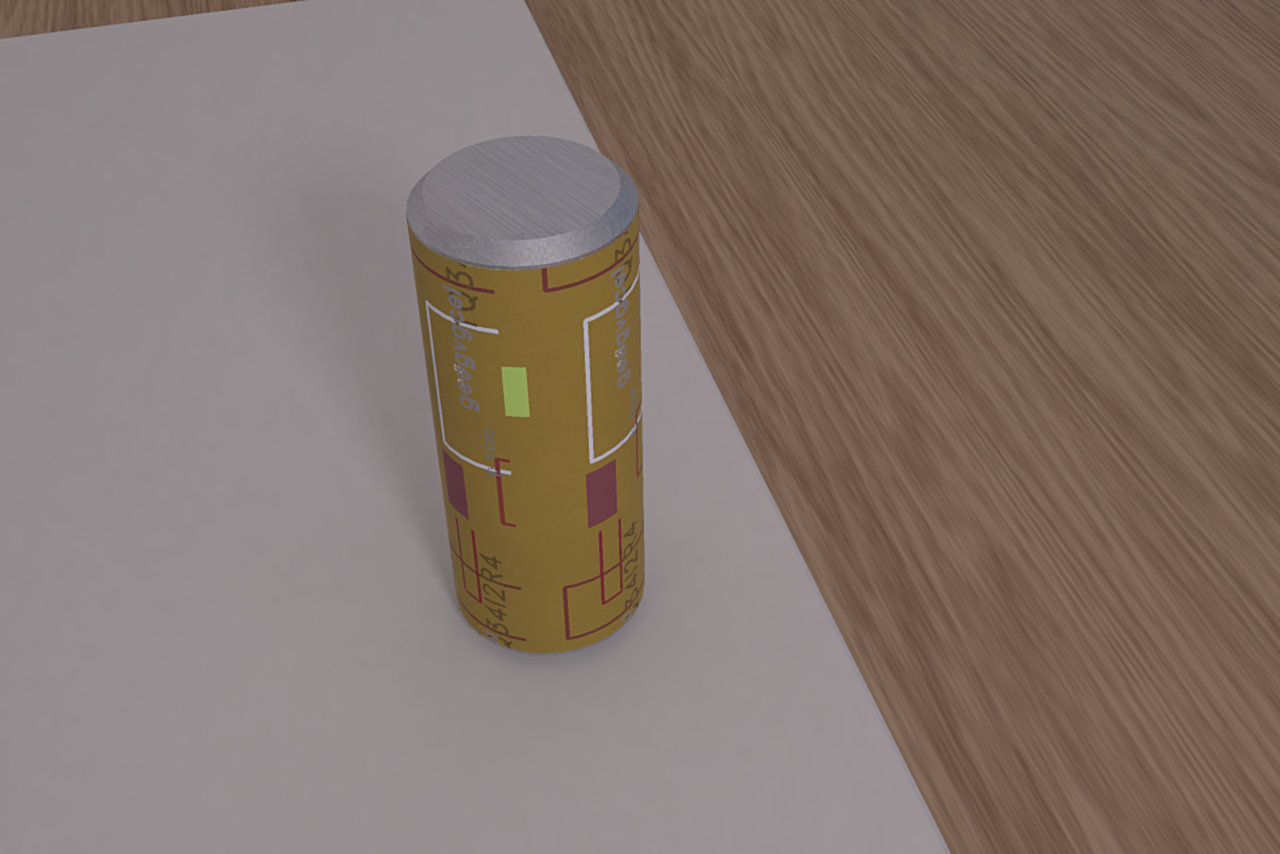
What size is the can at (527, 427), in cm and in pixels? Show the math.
Physical span: about 13.8 cm
Edges: (520, 136), (534, 654)
Span in pixels = sqrt((534 - 520)^2 + (654 - 136)^2) = 518 px
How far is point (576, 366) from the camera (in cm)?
35.2
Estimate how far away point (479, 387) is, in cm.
35.5
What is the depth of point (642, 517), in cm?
41.0
